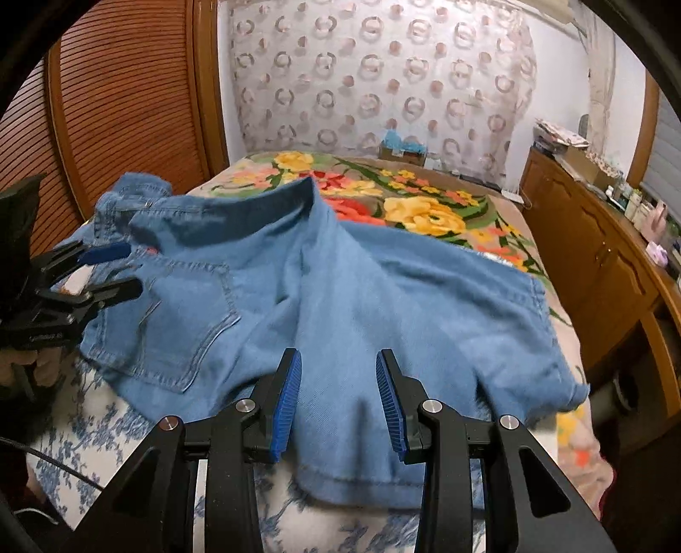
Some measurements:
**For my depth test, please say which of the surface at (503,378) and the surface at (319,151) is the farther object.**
surface at (319,151)

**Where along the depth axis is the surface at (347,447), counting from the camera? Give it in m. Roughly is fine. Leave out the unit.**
0.13

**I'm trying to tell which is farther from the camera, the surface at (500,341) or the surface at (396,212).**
surface at (396,212)

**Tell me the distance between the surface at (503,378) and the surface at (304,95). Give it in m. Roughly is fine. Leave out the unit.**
1.99

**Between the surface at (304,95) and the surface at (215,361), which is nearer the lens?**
surface at (215,361)

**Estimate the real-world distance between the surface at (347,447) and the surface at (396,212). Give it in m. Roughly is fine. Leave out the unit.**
0.83

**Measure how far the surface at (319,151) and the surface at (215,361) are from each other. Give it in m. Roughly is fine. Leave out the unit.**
1.96

